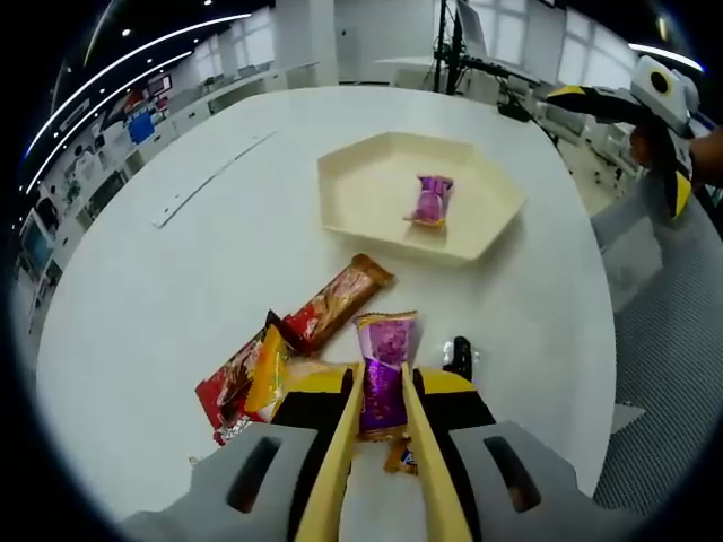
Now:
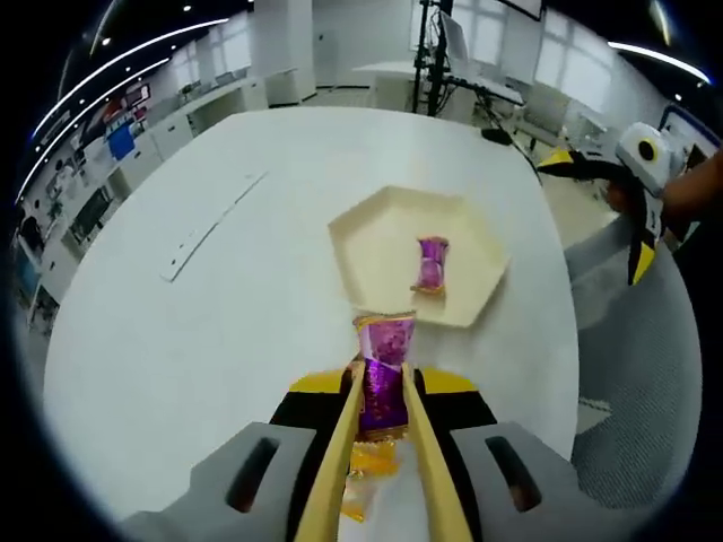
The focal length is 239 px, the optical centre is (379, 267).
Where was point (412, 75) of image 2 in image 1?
[433, 66]
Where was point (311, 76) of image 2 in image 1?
[333, 69]
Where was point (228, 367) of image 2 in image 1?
[189, 302]
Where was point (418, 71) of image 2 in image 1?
[438, 63]
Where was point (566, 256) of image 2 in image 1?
[590, 221]
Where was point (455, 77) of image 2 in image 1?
[471, 56]
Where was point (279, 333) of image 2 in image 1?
[247, 266]
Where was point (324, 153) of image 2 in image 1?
[333, 117]
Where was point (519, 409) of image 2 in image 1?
[542, 387]
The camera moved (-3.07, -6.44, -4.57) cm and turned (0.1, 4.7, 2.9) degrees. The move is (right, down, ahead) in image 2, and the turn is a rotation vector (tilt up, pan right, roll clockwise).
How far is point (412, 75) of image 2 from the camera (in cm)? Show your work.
Same point in image 1: (433, 66)
Lens distortion: too large to triangulate
Estimated depth: about 146.3 cm
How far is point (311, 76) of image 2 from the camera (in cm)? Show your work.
Same point in image 1: (333, 69)
Lens distortion: too large to triangulate
Estimated depth: about 307.2 cm
